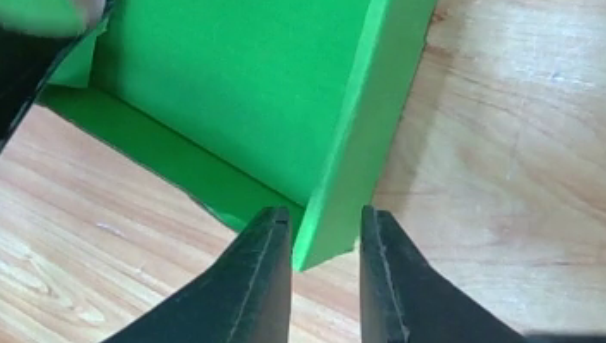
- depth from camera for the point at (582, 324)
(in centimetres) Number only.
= 16.3
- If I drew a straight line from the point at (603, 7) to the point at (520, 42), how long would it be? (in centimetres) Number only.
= 1.9
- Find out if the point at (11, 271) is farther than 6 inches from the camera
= yes
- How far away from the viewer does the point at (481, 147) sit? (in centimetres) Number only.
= 17.2
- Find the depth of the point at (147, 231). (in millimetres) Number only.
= 256
